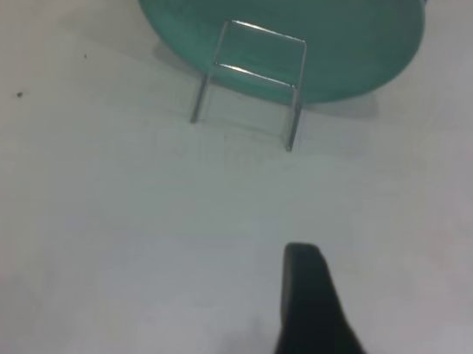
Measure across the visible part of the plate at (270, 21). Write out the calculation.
Physical size ≈ 19.6 cm
Opposite edges: (149, 21), (424, 21)
Size in pixels = 424 - 149 = 275 px
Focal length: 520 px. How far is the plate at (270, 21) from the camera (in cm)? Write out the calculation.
Distance from the camera = focal length * physical size / size in pixels = 520 * 19.6 / 275 = 37.1 cm
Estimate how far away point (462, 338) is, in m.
0.391
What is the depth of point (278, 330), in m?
0.393
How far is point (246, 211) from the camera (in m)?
0.424
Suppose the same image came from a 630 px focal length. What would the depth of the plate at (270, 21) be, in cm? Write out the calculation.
Distance from the camera = focal length * physical size / size in pixels = 630 * 19.6 / 275 = 44.9 cm
